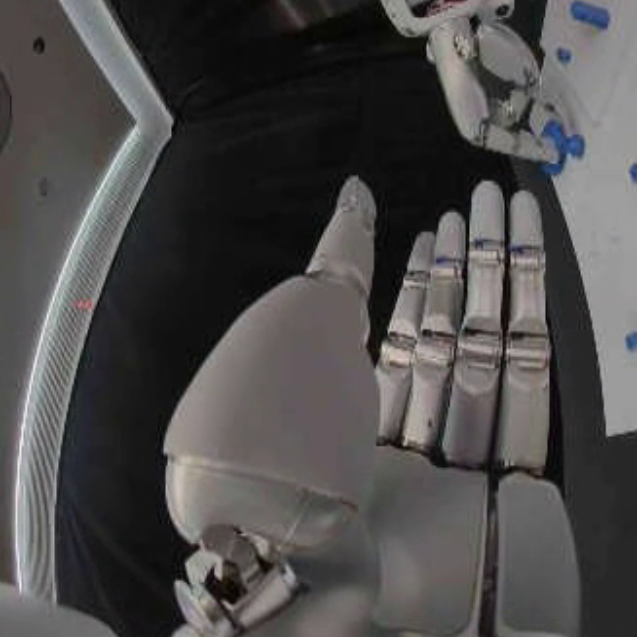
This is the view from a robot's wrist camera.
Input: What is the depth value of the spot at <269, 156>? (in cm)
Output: 104.5cm
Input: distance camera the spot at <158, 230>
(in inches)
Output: 44.0in
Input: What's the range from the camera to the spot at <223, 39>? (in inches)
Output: 44.2in
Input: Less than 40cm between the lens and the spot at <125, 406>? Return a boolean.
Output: false
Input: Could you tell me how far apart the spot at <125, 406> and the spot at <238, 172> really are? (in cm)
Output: 87.9cm
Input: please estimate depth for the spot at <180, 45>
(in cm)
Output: 113.8cm
